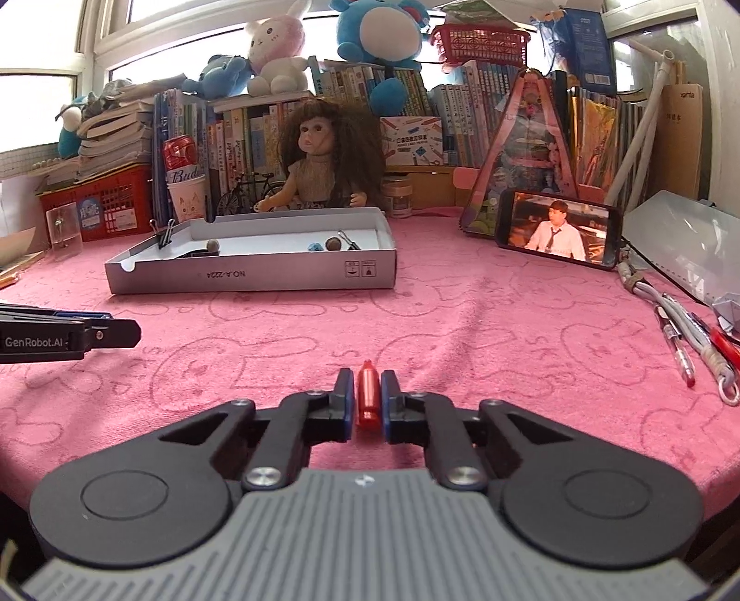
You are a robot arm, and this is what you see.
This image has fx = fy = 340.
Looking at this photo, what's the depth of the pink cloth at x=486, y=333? 23.0 cm
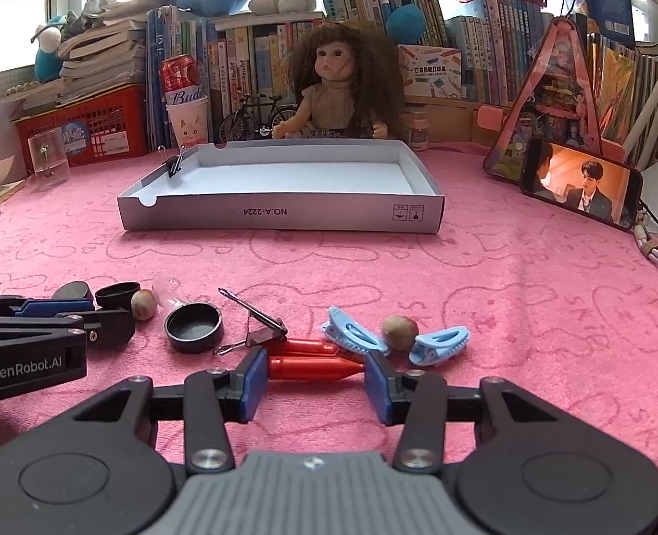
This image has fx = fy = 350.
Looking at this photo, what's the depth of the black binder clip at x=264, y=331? 18.1 cm
